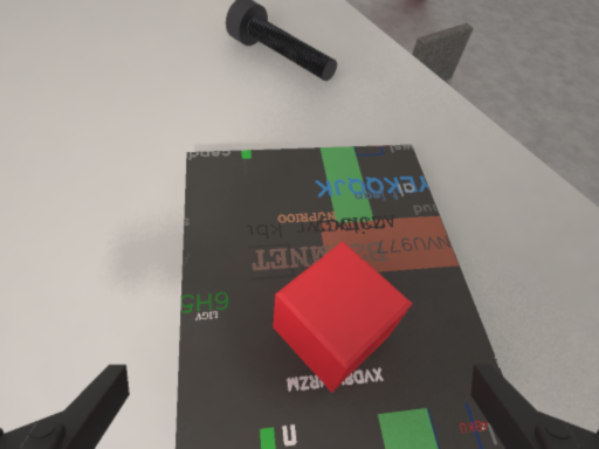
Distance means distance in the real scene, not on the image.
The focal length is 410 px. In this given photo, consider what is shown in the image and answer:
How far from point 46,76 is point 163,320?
20.4 centimetres

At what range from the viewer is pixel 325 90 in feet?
0.972

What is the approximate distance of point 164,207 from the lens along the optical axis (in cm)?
22.6

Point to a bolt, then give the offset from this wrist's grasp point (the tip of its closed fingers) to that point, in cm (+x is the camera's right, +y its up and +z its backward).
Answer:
[255, 27], offset (-3.2, 18.9, -17.9)

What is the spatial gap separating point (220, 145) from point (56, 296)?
0.403ft

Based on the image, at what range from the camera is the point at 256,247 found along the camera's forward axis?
7.84 inches

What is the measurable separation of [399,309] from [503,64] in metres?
2.151

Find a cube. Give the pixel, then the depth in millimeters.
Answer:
(337, 313), 145 millimeters

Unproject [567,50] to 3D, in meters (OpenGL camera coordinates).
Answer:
(1.331, 0.861, -2.047)

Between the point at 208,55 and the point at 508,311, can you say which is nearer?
the point at 508,311

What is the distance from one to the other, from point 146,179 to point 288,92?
0.118 metres

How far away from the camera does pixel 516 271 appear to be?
220mm

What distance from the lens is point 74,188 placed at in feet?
0.751

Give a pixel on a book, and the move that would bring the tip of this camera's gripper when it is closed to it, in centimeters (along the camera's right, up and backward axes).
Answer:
(273,241), offset (-1.3, 3.8, -8.0)

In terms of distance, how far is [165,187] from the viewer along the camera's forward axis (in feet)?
0.769

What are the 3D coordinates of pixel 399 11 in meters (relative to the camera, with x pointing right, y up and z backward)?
(0.519, 1.108, -2.143)

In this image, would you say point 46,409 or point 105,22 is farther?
point 105,22

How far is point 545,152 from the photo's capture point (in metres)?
1.602

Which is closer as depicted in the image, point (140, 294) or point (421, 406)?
point (421, 406)

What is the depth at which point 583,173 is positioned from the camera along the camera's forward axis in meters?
1.551
